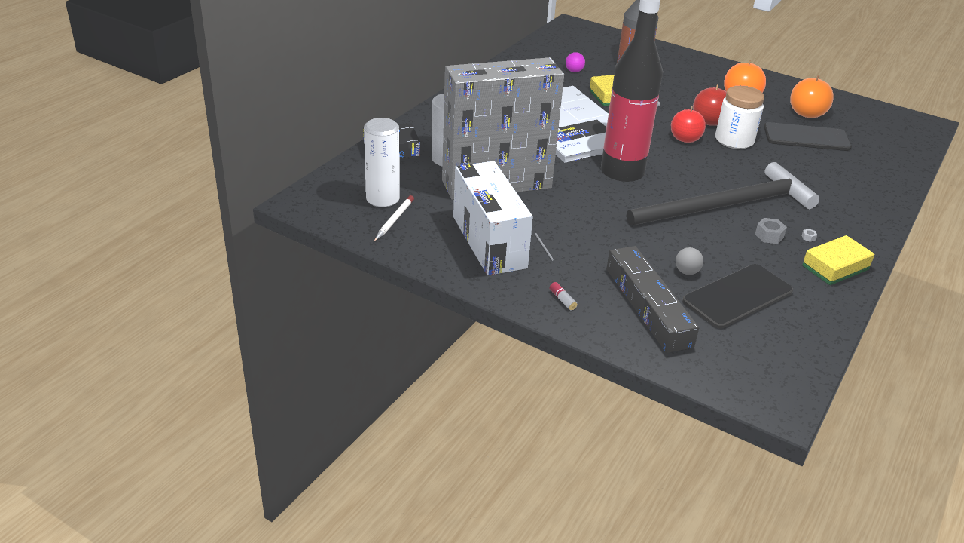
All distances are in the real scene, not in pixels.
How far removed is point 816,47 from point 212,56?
3.392 metres

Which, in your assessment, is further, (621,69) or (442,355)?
(442,355)

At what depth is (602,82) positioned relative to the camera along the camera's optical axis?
5.885 feet

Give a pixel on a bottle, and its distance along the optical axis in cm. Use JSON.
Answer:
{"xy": [633, 101], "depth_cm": 147.2}

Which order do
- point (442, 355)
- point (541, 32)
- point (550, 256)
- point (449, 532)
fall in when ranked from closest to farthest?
point (550, 256)
point (449, 532)
point (541, 32)
point (442, 355)

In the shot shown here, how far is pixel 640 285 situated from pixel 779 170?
1.474 ft

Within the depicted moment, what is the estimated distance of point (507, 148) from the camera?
1459mm

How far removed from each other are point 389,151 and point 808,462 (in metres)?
1.309

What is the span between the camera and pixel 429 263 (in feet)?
4.426

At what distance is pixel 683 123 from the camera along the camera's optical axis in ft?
5.394

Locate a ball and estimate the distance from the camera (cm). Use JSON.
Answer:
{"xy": [689, 261], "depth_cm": 133.2}

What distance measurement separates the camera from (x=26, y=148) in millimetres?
3069

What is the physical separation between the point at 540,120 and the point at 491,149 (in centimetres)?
8.9

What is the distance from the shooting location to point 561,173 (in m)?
1.570

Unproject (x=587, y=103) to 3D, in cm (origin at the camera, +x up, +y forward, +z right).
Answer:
(31.7, 175.7, 19.9)

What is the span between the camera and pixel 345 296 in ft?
6.091

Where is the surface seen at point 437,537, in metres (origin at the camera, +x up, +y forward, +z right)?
(-0.549, 1.918, -0.091)

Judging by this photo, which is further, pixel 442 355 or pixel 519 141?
pixel 442 355

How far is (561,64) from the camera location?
6.306 feet
